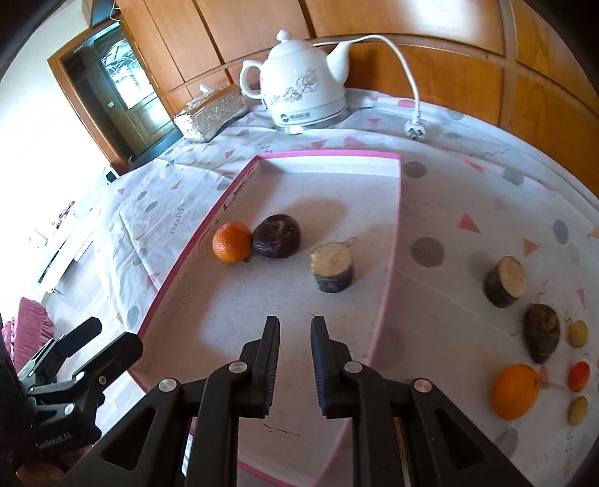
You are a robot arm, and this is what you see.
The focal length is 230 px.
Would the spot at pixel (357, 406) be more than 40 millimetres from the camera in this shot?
yes
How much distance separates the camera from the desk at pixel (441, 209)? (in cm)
19.2 centimetres
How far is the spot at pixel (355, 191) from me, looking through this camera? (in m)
0.231 metres
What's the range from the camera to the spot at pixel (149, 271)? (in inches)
10.1 inches
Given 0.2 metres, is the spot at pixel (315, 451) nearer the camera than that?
yes
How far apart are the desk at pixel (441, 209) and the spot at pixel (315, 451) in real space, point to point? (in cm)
23.5 centimetres
